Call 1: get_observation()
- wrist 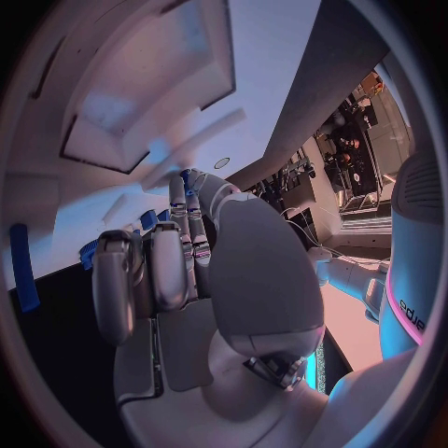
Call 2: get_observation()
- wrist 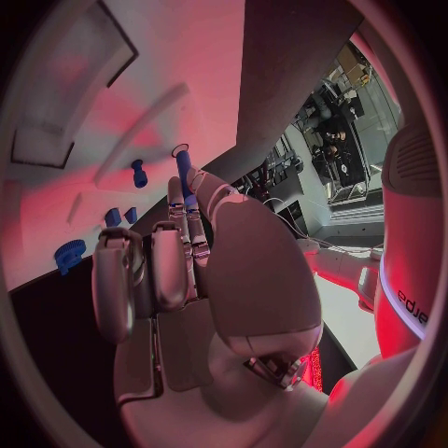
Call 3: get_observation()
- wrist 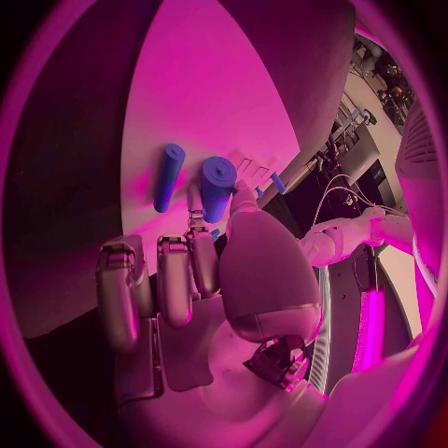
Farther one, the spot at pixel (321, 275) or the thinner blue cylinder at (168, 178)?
spot at pixel (321, 275)
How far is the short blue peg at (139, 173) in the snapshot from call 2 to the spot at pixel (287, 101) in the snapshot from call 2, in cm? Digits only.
24.1
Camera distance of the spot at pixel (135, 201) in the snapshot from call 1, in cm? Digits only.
12.1
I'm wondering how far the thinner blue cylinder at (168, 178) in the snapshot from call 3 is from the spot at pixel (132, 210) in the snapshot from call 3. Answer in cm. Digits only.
4.9
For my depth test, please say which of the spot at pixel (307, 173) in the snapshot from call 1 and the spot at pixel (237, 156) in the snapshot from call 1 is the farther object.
spot at pixel (307, 173) in the snapshot from call 1
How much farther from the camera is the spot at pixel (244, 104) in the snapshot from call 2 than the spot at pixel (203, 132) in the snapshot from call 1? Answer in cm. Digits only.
4.0
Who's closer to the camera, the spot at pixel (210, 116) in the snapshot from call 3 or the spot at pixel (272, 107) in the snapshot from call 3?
spot at pixel (210, 116) in the snapshot from call 3
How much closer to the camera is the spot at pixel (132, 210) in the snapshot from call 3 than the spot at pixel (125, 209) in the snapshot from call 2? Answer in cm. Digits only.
6.1
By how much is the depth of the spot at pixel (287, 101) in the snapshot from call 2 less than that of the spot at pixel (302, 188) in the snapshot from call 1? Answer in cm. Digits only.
119.1
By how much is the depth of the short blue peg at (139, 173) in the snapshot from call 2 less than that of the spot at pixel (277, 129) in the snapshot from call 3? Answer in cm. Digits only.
4.4
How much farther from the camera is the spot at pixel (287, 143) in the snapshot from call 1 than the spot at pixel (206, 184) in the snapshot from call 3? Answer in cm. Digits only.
13.2
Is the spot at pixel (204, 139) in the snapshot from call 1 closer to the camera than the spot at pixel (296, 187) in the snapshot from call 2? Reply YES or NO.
YES
